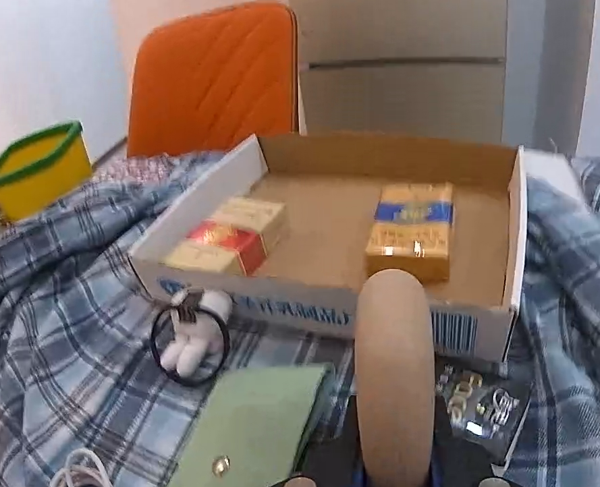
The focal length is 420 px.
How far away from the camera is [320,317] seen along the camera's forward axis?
0.700 ft

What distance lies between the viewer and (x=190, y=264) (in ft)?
0.877

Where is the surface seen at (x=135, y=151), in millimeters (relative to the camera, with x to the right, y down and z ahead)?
(-299, -169, 694)

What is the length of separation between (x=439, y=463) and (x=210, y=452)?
12.5cm

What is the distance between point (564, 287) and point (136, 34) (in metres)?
1.833

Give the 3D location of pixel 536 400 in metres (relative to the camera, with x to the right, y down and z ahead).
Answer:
(0.110, 0.074, 0.163)

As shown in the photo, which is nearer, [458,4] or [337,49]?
[458,4]

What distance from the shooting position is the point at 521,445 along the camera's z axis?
0.486 feet

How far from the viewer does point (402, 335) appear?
0.289 feet

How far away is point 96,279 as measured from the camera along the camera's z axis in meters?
0.312

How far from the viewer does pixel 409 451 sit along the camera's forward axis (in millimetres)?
77

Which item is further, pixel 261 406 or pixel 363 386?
pixel 261 406

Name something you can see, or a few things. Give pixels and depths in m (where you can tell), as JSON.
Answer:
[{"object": "cardboard box", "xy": [514, 231]}, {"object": "tan round puff", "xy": [396, 359], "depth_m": 0.084}]

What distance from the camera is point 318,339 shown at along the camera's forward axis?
8.94 inches

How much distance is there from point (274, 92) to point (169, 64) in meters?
0.224

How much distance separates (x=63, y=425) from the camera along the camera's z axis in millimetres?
200

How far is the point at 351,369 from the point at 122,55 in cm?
185.0

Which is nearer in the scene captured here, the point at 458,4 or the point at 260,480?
the point at 260,480
